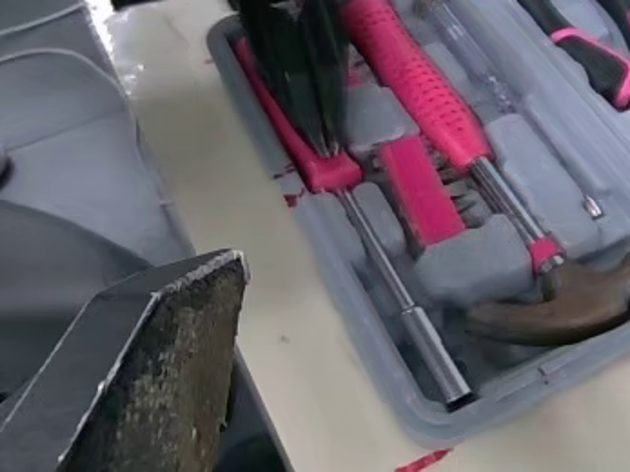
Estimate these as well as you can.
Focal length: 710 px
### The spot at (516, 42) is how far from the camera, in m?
Looks like 0.28 m.

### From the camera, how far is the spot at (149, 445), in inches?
I'd say 3 in.

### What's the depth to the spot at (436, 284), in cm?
Roughly 23 cm from the viewpoint.

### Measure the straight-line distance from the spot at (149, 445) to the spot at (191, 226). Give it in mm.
203 mm

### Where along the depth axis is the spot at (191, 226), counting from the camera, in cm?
It's 27 cm away.

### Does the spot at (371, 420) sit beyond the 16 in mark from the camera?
nope

